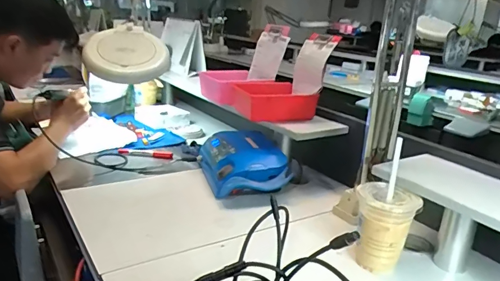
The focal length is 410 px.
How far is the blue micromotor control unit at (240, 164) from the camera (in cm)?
92.4
